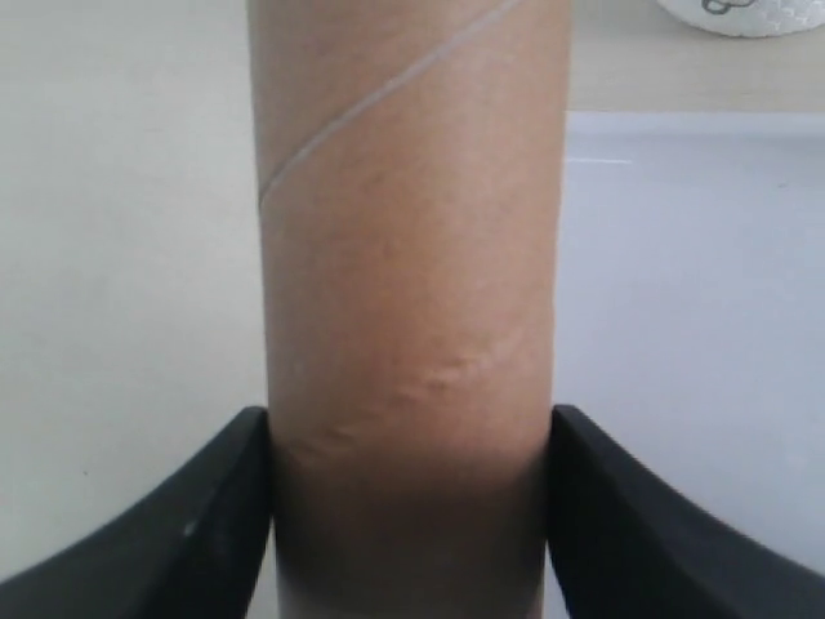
Which thirds line would the tray at pixel (x=683, y=324) have to cross the centre of the frame to reach: left or right?
Answer:
left
Pushed sideways the short way to the frame's border, which border does the tray at pixel (x=683, y=324) hit, right or left?
Answer:
right
